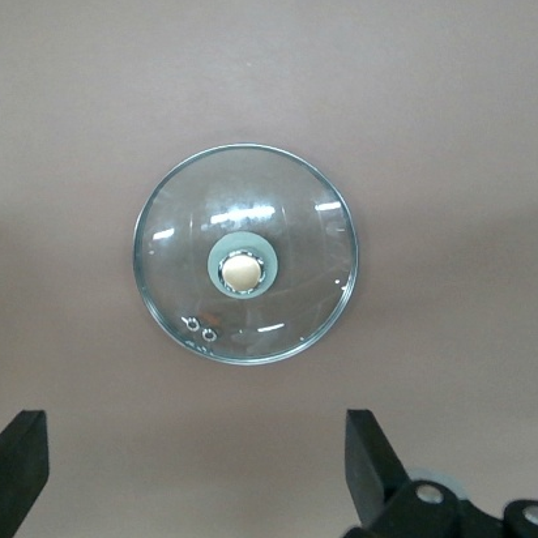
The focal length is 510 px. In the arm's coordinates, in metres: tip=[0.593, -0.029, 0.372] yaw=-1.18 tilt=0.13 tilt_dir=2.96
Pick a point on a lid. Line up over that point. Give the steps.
Lid: pixel (244, 244)
Spot straight below the gripper: (245, 219)
Offset right in the picture ≈ -0.001 m
Offset up in the picture ≈ -0.023 m
Picture right, in the arm's axes = (cos(yaw), sin(yaw)) = (cos(-1.18), sin(-1.18)) = (0.381, -0.925)
Picture up, in the arm's axes = (-sin(yaw), cos(yaw)) = (0.925, 0.381)
Move = offset right × picture right + offset up × picture up = -0.001 × (0.381, -0.925) + (-0.023) × (0.925, 0.381) = (-0.022, -0.008) m
Goal = tip + move = (0.593, -0.029) + (-0.022, -0.008) = (0.571, -0.037) m
Length of the move = √((-0.022)² + (-0.008)²) = 0.023 m
Lined up to begin with (within 0.02 m)? 0.023 ≥ 0.02, so no
